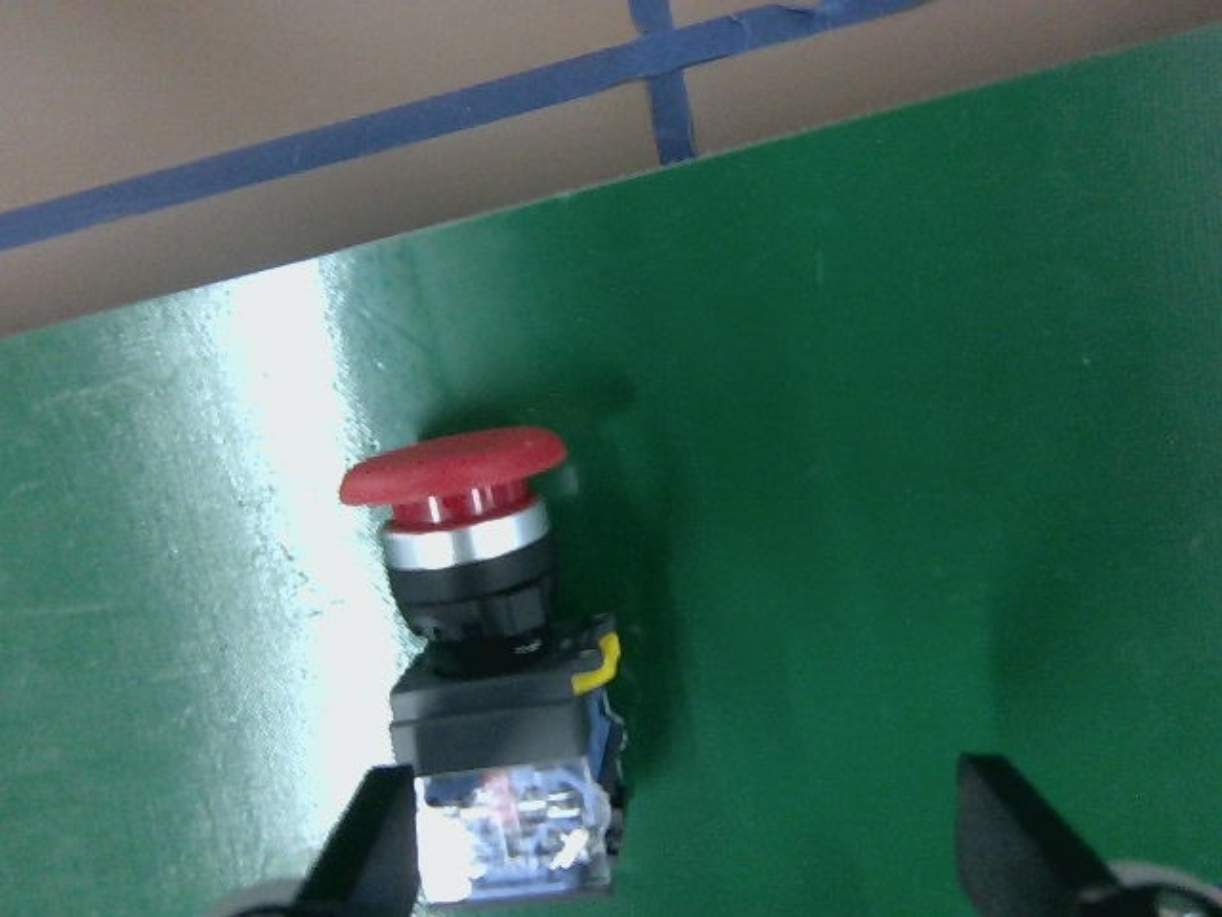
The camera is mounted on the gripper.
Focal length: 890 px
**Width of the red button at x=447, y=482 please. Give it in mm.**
16 mm.

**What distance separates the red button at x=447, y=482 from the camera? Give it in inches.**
5.7 in.

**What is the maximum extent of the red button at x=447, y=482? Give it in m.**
0.038 m.

